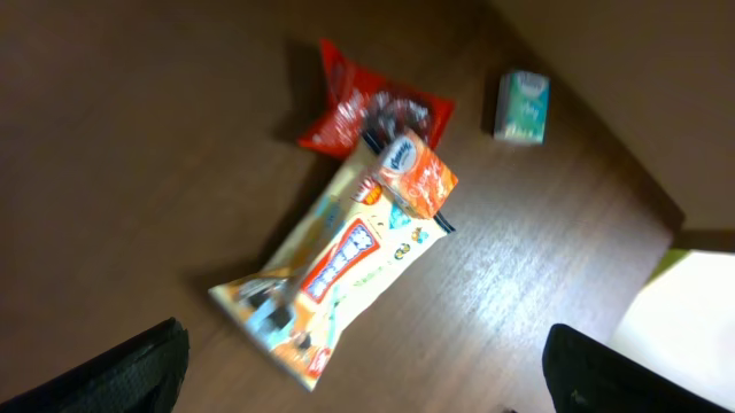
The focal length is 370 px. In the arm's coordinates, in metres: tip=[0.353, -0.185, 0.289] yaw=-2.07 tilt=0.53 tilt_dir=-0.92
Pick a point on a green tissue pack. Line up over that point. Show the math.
Green tissue pack: at (524, 85)
Spot straight below the gripper: (300, 256)
Gap right in the picture ≈ 0.248 m
Gap up in the picture ≈ 0.190 m
Picture right, in the arm's axes = (cos(yaw), sin(yaw)) = (cos(-2.07), sin(-2.07)) = (-0.479, -0.878)
Picture up, in the arm's axes = (-sin(yaw), cos(yaw)) = (0.878, -0.479)
Move = gap right × picture right + gap up × picture up = 0.248 × (-0.479, -0.878) + 0.190 × (0.878, -0.479) = (0.048, -0.309) m
Target = tip + move = (0.353, -0.185) + (0.048, -0.309) = (0.401, -0.494) m
Length of the move = √(0.048² + (-0.309)²) = 0.313 m
Lined up to begin with (within 0.02 m)? 0.313 ≥ 0.02, so no
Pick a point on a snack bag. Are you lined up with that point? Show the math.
Snack bag: at (356, 241)
Spot straight below the gripper: (300, 256)
Gap right in the picture ≈ 0.051 m
Gap up in the picture ≈ 0.014 m
Picture right, in the arm's axes = (cos(yaw), sin(yaw)) = (cos(-2.07), sin(-2.07)) = (-0.479, -0.878)
Picture up, in the arm's axes = (-sin(yaw), cos(yaw)) = (0.878, -0.479)
Move = gap right × picture right + gap up × picture up = 0.051 × (-0.479, -0.878) + 0.014 × (0.878, -0.479) = (-0.012, -0.051) m
Target = tip + move = (0.353, -0.185) + (-0.012, -0.051) = (0.341, -0.236) m
Length of the move = √((-0.012)² + (-0.051)²) = 0.052 m
Lined up (within 0.02 m)? 0.052 ≥ 0.02, so no
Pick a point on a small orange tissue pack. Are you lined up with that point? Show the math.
Small orange tissue pack: at (411, 172)
Spot straight below the gripper: (300, 256)
Gap right in the picture ≈ 0.098 m
Gap up in the picture ≈ 0.079 m
Picture right, in the arm's axes = (cos(yaw), sin(yaw)) = (cos(-2.07), sin(-2.07)) = (-0.479, -0.878)
Picture up, in the arm's axes = (-sin(yaw), cos(yaw)) = (0.878, -0.479)
Move = gap right × picture right + gap up × picture up = 0.098 × (-0.479, -0.878) + 0.079 × (0.878, -0.479) = (0.022, -0.124) m
Target = tip + move = (0.353, -0.185) + (0.022, -0.124) = (0.375, -0.309) m
Length of the move = √(0.022² + (-0.124)²) = 0.126 m
Lined up (within 0.02 m)? 0.126 ≥ 0.02, so no
